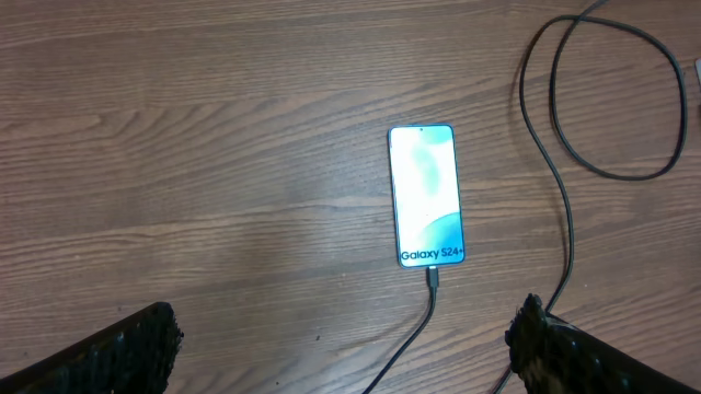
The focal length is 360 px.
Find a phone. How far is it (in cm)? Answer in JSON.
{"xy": [422, 143], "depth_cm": 40.1}
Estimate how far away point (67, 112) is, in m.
0.369
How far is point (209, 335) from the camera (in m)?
0.368
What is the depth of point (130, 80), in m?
0.379
